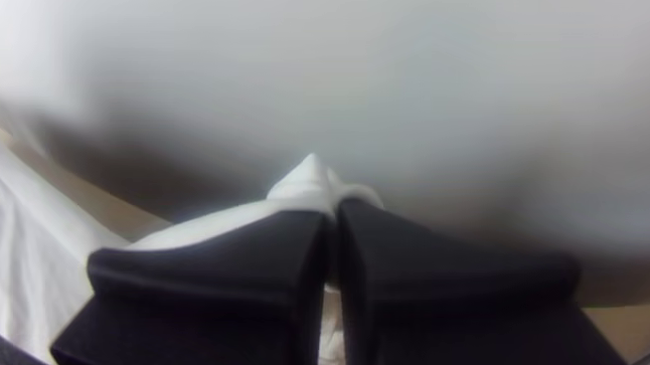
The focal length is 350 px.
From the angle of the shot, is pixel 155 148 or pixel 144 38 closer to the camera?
pixel 144 38

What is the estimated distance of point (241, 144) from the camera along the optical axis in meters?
0.352

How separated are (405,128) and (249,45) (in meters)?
0.145

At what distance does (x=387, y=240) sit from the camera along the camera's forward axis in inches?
2.49

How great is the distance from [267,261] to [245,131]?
0.296m

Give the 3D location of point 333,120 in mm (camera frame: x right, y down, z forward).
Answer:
(7, -53, 292)

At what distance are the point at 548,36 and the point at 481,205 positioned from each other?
0.600 ft

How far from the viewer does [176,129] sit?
14.58 inches

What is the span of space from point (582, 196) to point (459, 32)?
0.709 feet

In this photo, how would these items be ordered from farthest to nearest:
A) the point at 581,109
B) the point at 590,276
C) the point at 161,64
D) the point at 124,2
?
1. the point at 590,276
2. the point at 161,64
3. the point at 124,2
4. the point at 581,109

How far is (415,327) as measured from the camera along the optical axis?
41 millimetres

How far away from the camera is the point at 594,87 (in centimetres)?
19.4

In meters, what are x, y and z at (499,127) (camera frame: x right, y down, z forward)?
(0.139, -0.039, 0.248)

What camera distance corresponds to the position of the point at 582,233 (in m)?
0.311

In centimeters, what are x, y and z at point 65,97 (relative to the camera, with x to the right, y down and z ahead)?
(-40.8, -10.9, 41.8)

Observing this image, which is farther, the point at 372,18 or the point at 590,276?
the point at 590,276

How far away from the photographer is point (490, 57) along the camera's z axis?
0.208m

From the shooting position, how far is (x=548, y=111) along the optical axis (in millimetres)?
222

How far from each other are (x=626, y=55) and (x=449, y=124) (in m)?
0.156

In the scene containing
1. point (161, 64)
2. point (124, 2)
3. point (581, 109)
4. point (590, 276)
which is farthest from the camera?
point (590, 276)

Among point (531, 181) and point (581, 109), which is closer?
point (581, 109)

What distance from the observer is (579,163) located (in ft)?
0.816

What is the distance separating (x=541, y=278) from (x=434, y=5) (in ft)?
0.669
